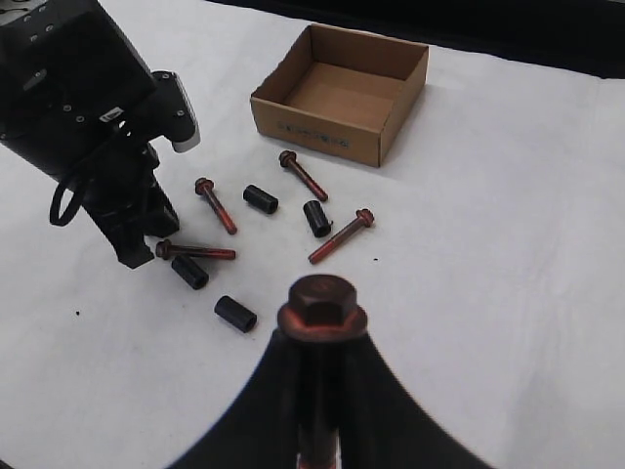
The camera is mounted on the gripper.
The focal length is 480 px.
Quick sanity check: the surface at <137, 390> more than 200 millimetres out from the camera? -> Yes
Please verify whether the lens is less than 200 millimetres from the held bolt at <322, 306>. -> Yes
Depth ordering question: the surface at <483, 140> in front of the surface at <25, 38> relative to the camera? -> No
Say the depth of the surface at <101, 174>. -> About 336 millimetres
Which lies at a shorter distance from the camera: the surface at <549, 276> or the surface at <387, 85>? -> The surface at <549, 276>
How far does the surface at <101, 174> sit from the held bolt at <322, 306>? -> About 290 millimetres
What's the straight distance from the surface at <387, 85> over to the surface at <137, 390>? -> About 409 millimetres
If I drew a straight line from the surface at <25, 38> to the surface at <186, 290>, how long would it be? -> About 242 millimetres
